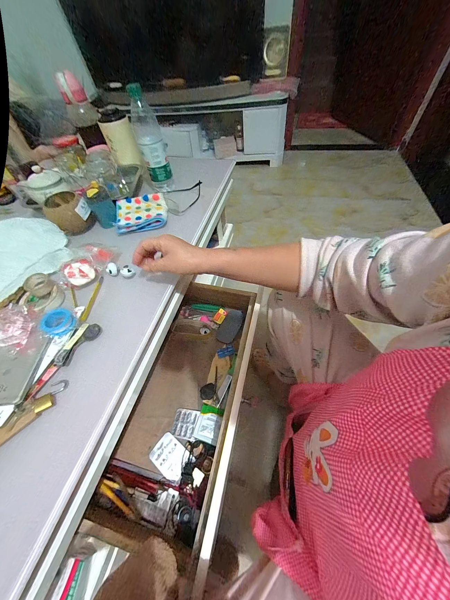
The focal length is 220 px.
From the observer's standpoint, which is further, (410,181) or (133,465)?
(410,181)

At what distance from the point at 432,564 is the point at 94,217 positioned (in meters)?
0.704

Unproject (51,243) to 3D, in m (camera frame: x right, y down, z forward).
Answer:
(-0.403, -0.131, 0.502)

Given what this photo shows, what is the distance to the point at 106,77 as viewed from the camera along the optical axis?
1841mm

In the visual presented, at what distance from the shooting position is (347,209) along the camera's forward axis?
4.960 feet

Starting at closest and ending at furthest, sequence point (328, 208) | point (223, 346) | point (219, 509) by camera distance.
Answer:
point (219, 509) → point (223, 346) → point (328, 208)

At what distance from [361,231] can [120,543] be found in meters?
1.712

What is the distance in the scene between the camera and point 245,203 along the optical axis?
1.547 metres

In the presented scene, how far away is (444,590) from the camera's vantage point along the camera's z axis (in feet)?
0.372

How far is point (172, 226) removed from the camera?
0.771 metres

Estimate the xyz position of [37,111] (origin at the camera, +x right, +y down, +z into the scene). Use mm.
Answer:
(-1281, -1293, 1482)

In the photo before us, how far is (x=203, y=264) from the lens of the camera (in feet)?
1.148

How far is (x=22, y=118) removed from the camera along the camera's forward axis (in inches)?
49.30

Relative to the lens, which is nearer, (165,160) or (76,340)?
(76,340)

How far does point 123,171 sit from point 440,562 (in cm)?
90.8

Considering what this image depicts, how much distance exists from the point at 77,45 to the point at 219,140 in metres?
1.265

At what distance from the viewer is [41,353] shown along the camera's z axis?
1.076ft

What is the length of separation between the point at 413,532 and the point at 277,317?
37.0 centimetres

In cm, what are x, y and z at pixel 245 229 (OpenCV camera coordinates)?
(12.8, -43.5, 134.1)

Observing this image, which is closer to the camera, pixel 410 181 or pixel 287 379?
pixel 287 379

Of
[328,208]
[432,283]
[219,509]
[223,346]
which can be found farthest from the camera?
[328,208]

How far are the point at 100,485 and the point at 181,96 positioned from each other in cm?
232.7

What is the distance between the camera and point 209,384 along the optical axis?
500 millimetres
